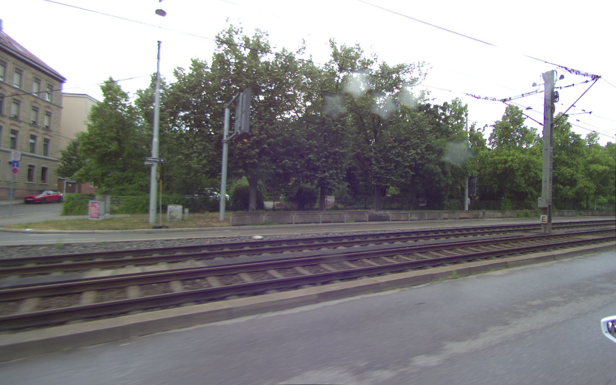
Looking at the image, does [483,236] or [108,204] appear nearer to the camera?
[483,236]

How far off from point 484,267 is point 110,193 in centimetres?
2512

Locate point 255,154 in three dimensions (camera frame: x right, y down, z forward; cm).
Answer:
(-373, -267, 2150)

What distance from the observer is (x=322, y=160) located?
23.7 metres

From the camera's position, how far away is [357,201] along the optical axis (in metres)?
36.5

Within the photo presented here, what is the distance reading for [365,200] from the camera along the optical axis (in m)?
36.8

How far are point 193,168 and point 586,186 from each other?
170ft

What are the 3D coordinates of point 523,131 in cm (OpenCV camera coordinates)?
(2521, -717, 3732)

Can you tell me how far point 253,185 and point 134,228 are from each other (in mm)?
9039

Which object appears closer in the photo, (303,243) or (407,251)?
(407,251)

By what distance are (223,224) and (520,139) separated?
36.9 meters

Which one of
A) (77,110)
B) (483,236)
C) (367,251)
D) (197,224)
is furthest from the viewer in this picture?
(77,110)

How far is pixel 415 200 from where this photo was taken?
3678 cm

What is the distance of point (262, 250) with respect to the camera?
8.93 m

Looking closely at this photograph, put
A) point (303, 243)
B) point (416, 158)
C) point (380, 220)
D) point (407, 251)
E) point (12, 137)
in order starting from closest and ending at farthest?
point (407, 251) < point (303, 243) < point (380, 220) < point (416, 158) < point (12, 137)

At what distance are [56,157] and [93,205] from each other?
1094 inches

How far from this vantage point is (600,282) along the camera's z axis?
6.03m

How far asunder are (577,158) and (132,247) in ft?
195

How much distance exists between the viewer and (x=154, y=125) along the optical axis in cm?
1841

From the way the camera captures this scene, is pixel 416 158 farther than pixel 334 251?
Yes

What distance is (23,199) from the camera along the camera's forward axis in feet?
108

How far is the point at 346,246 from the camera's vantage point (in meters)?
10.5

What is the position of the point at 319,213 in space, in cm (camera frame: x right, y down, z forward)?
(67, 129, 2233)
